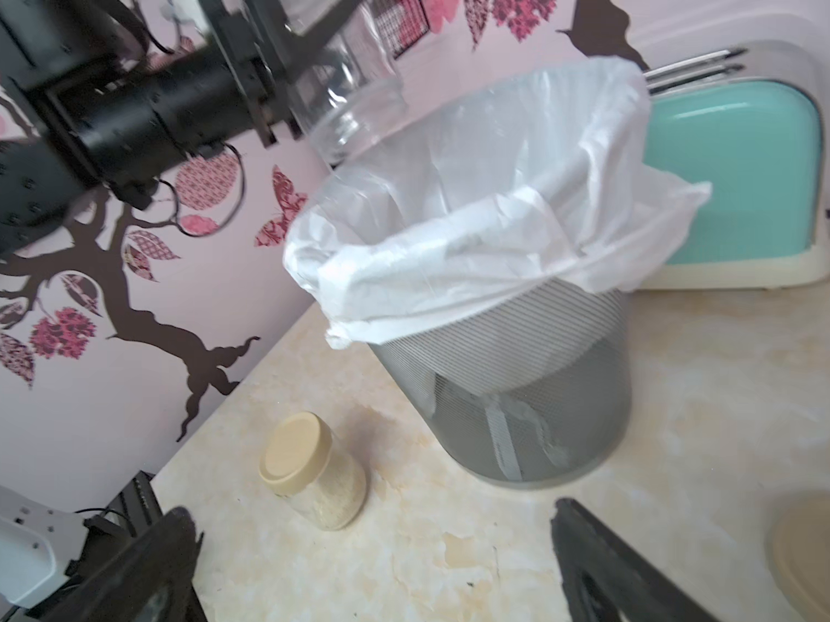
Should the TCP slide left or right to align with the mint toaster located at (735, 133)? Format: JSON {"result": "right"}
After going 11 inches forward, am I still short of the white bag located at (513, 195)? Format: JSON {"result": false}
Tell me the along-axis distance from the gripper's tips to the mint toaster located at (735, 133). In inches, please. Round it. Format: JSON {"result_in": 11}
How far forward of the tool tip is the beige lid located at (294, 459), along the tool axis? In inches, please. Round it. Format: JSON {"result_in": 9}
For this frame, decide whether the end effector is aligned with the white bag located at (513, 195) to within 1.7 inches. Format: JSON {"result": false}
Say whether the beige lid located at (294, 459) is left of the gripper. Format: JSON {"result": true}
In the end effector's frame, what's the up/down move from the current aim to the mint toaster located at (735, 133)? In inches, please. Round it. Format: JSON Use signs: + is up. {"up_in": 3}
